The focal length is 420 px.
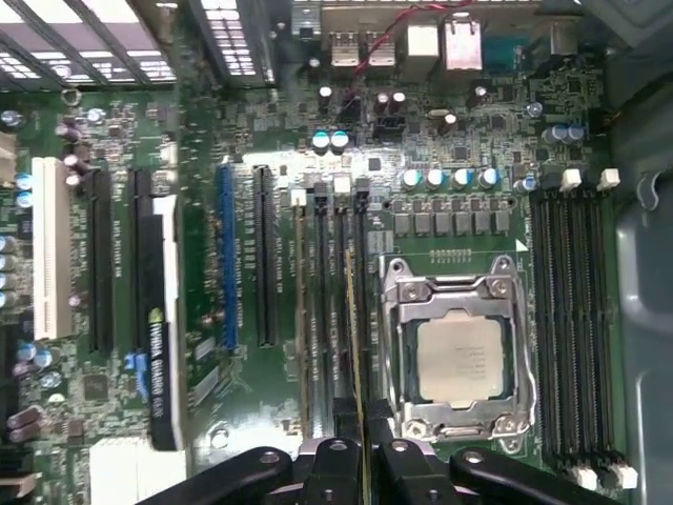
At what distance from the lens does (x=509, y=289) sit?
213mm

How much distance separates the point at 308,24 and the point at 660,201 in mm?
187

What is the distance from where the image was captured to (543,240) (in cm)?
21.6

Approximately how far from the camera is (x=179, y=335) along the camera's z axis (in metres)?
0.14

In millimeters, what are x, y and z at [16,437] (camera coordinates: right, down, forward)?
(-150, 84, 192)

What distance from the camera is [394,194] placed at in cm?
21.6

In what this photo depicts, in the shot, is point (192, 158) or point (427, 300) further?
point (427, 300)

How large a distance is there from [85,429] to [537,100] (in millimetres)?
290

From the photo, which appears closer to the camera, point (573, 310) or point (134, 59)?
point (134, 59)

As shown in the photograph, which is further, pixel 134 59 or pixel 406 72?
pixel 406 72

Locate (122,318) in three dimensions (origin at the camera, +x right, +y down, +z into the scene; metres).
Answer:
(-0.107, 0.030, 0.207)

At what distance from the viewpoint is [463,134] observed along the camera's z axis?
22.0cm

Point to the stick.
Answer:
(355,360)

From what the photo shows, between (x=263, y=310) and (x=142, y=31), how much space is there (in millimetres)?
131

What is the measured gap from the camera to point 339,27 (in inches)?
7.62

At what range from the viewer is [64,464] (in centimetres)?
20.3

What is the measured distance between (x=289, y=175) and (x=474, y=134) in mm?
100

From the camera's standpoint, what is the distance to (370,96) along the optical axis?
0.22 m
